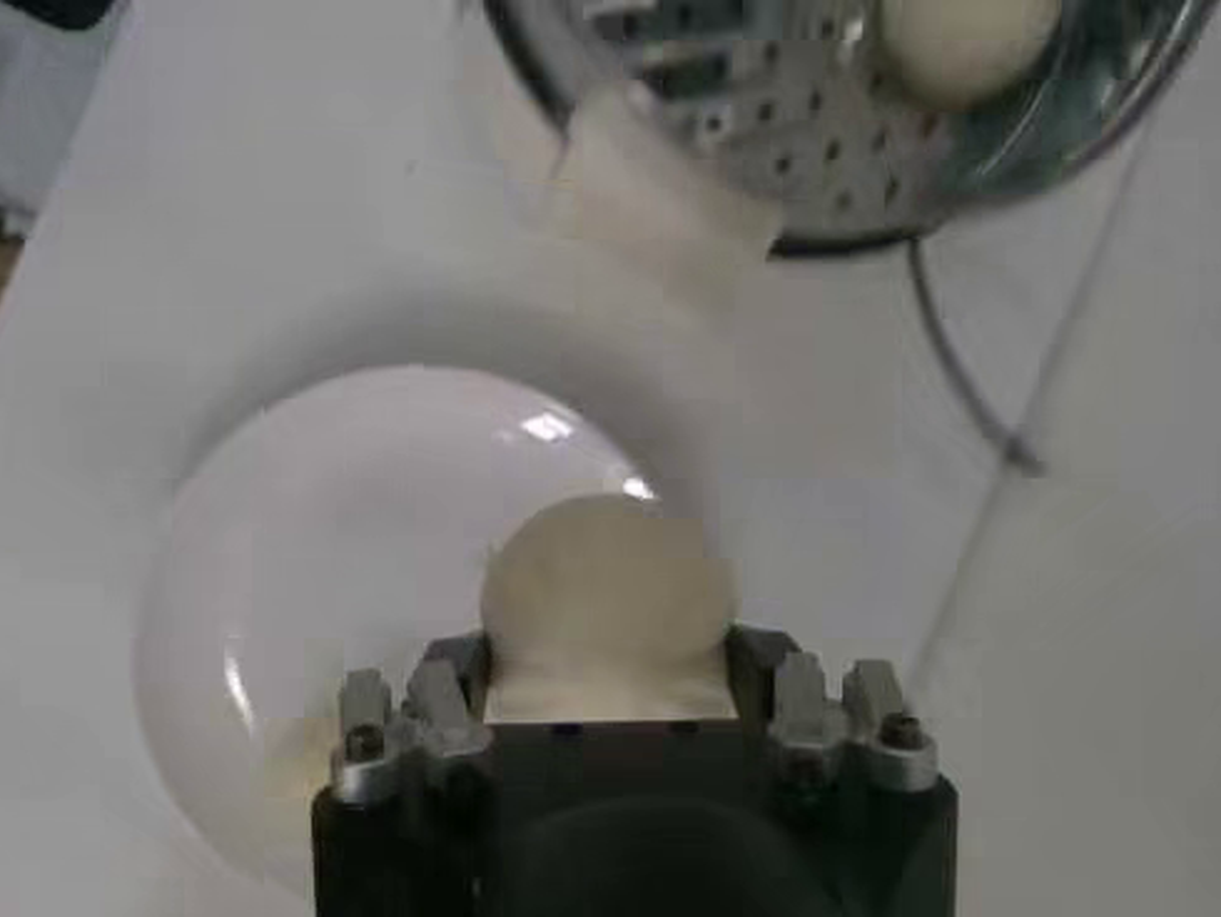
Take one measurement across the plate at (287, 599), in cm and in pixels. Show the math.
Physical size ≈ 28.4 cm
Opposite edges: (164, 778), (510, 385)
Apparent size = √((510 − 164)² + (778 − 385)²) = 524 px
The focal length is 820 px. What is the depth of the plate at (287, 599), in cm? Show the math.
Depth = focal length × physical size / apparent size = 820 × 28.4 / 524 = 44.4 cm
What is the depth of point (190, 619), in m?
0.446
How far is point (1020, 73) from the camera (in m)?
0.350
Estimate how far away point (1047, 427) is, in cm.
55.0
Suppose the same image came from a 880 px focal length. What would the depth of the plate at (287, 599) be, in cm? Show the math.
Depth = focal length × physical size / apparent size = 880 × 28.4 / 524 = 47.7 cm
